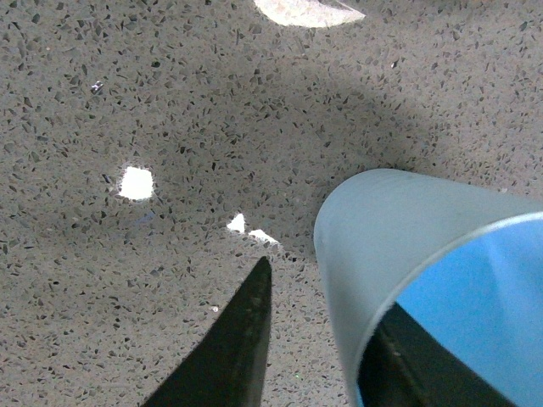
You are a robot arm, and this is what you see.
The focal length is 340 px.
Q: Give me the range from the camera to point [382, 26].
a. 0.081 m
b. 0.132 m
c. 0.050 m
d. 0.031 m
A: b
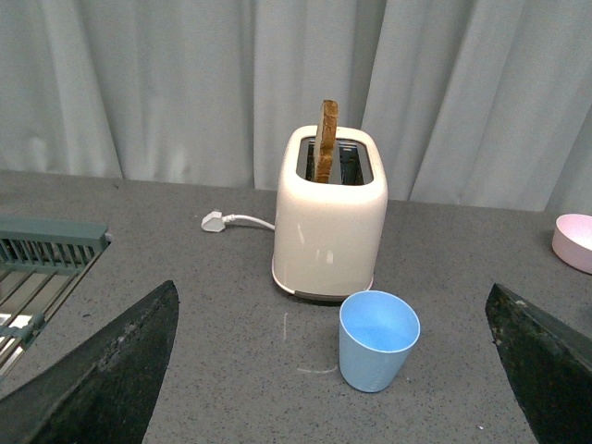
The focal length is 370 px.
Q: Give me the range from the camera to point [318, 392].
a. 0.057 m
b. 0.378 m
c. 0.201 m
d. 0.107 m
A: b
